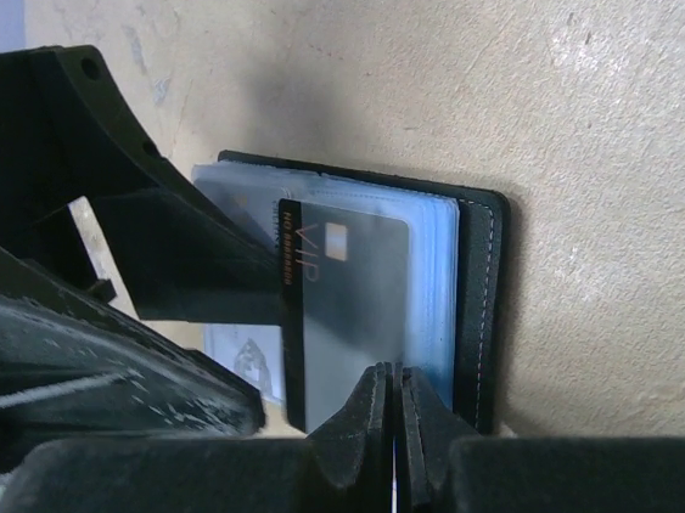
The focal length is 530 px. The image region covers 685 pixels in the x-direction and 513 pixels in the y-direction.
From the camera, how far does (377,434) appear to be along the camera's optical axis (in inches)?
3.59

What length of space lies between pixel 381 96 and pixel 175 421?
0.361 ft

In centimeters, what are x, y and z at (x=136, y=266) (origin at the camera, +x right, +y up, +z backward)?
(-7.5, -0.4, -20.5)

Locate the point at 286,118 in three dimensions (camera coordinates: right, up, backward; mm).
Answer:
(-21, 53, -205)

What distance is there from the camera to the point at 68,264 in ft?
0.664

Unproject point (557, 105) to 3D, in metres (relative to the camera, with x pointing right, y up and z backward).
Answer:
(0.049, 0.035, -0.115)

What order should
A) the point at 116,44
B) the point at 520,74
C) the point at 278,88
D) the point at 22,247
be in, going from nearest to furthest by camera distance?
the point at 520,74 < the point at 22,247 < the point at 278,88 < the point at 116,44

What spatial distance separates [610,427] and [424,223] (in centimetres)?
6.7

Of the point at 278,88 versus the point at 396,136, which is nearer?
the point at 396,136

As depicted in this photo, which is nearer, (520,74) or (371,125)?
(520,74)

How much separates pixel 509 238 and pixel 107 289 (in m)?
0.160

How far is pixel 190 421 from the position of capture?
147 mm

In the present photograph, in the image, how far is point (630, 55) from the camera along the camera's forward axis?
10.1 centimetres

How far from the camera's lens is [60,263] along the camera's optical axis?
19.8 centimetres

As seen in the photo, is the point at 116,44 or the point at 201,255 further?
the point at 116,44

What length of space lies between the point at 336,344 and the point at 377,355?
0.019 m

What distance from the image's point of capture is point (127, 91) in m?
0.341

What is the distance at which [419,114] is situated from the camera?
0.491 feet

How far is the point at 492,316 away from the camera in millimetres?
133

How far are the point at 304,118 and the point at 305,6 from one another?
0.124 feet

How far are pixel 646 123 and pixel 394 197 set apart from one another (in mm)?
66

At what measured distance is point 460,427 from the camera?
92mm

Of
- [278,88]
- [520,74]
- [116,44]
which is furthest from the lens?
[116,44]
